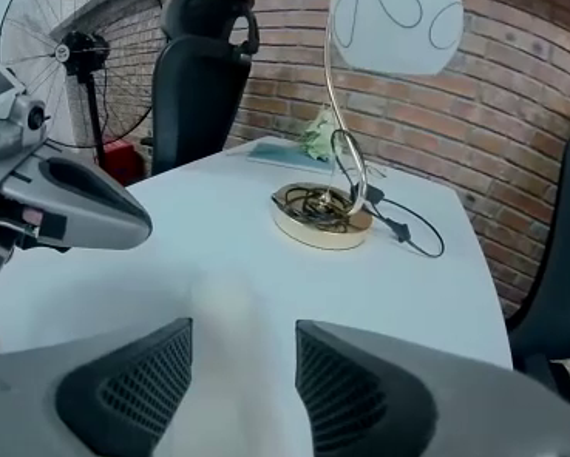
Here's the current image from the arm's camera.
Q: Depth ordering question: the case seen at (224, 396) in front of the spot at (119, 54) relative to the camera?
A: yes
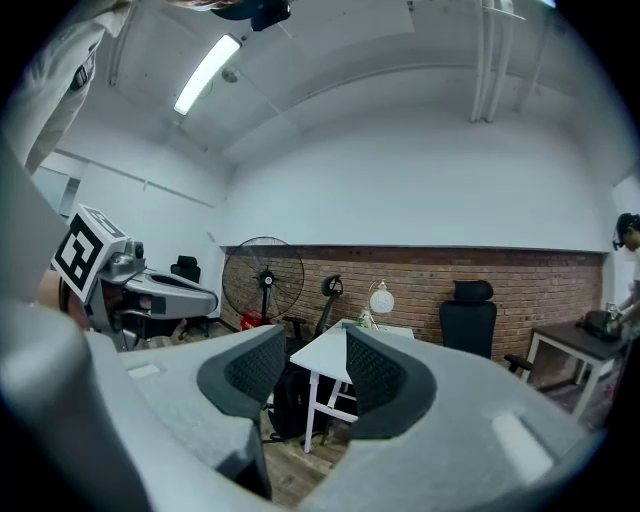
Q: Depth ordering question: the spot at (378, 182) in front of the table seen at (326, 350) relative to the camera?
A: no
